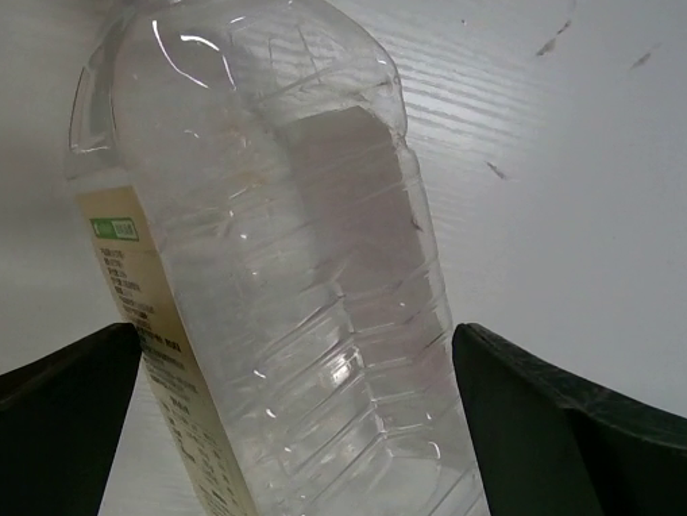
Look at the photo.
Operator: Please report the distance between the lens and point 435,6.
Robot: Approximately 195 millimetres
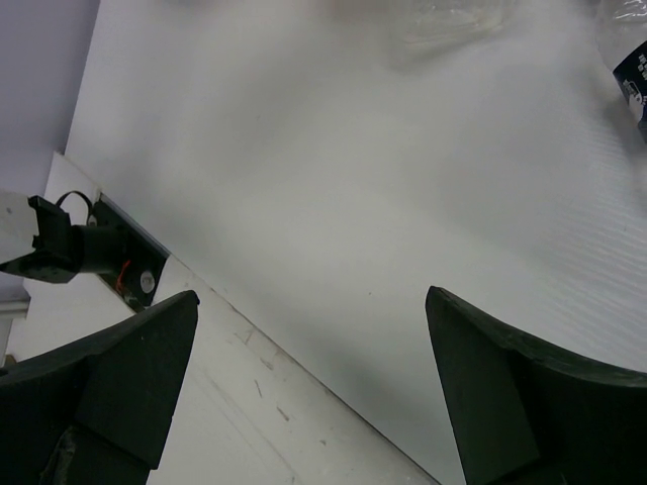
Operator: Please report the distance between the lens and point 20,312.
Robot: Approximately 737 millimetres
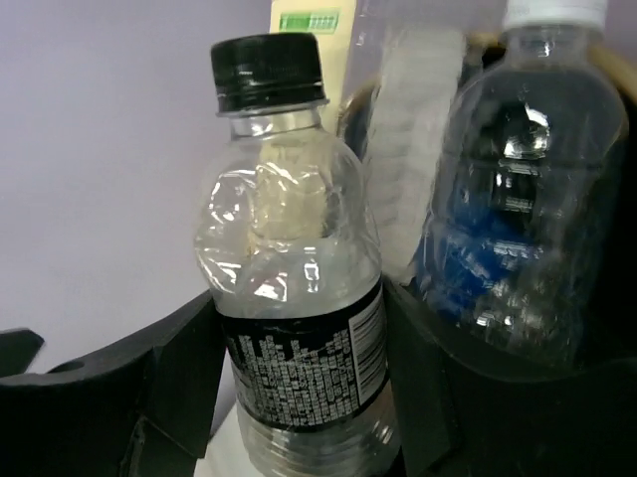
Operator: Please report the distance between the lens and point 156,216.
Robot: Approximately 486 millimetres
